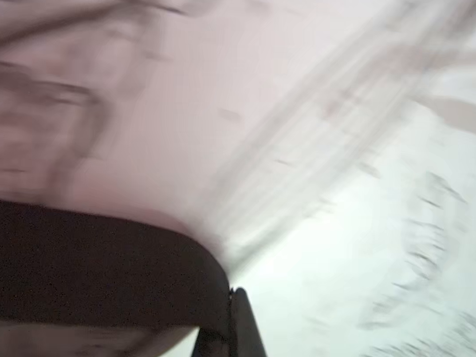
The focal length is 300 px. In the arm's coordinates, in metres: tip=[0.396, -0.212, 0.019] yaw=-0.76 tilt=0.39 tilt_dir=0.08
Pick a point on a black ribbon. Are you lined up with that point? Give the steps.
Black ribbon: pixel (3, 252)
Spot straight below the gripper: (218, 288)
Gap right in the picture ≈ -0.059 m
Gap up in the picture ≈ 0.026 m
Picture right, in the arm's axes = (cos(yaw), sin(yaw)) = (cos(-0.76), sin(-0.76)) = (0.725, -0.689)
Picture up, in the arm's axes = (-sin(yaw), cos(yaw)) = (0.689, 0.725)
Move = gap right × picture right + gap up × picture up = -0.059 × (0.725, -0.689) + 0.026 × (0.689, 0.725) = (-0.025, 0.060) m
Target = tip + move = (0.396, -0.212) + (-0.025, 0.060) = (0.371, -0.152) m
Length of the move = √((-0.025)² + 0.060²) = 0.065 m
Lined up (within 0.02 m)? 0.065 ≥ 0.02, so no
